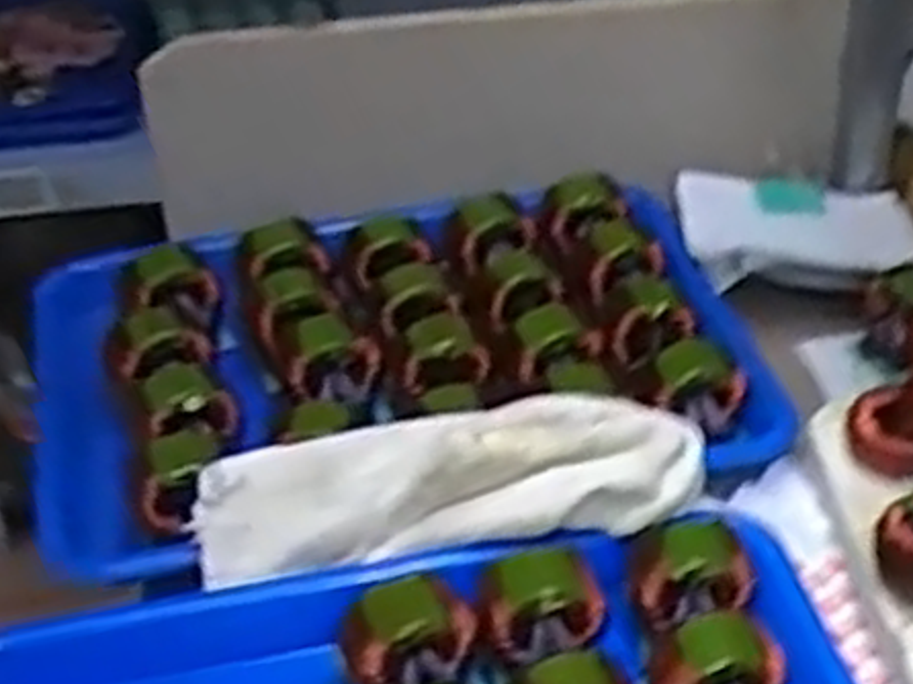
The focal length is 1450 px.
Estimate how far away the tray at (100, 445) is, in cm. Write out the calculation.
Opposite edges: (36, 503), (776, 373)
Real size ≈ 35.3 cm
Apparent size = √((776 − 36)² + (503 − 373)²) = 751 px
Distance from the camera = focal length × real size ÷ apparent size = 1450 × 35.3 ÷ 751 = 68.2 cm
